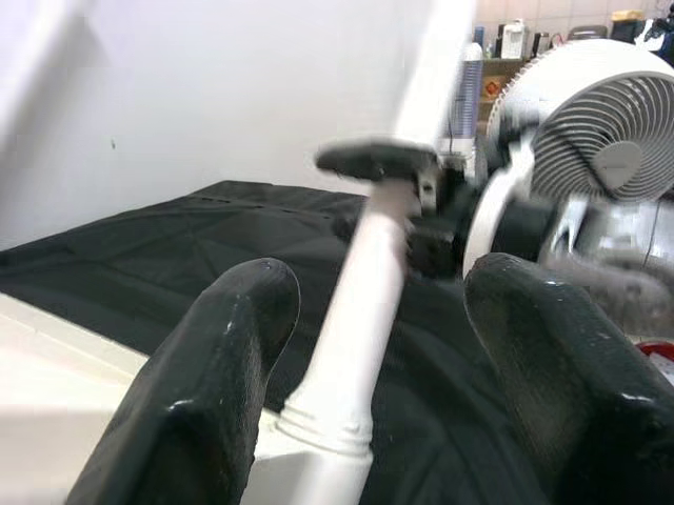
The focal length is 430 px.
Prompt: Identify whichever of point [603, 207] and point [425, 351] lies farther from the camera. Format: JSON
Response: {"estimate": "point [425, 351]"}

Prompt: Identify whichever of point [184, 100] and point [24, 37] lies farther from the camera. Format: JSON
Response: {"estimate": "point [184, 100]"}

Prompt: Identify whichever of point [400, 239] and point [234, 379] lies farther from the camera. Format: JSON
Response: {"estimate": "point [400, 239]"}

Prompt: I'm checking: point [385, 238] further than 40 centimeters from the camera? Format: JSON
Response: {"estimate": false}

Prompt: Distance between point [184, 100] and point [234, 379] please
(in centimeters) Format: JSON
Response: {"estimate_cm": 63.9}

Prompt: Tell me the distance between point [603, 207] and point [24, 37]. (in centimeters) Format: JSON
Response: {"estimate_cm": 53.5}

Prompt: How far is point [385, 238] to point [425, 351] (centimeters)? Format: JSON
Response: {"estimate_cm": 12.4}

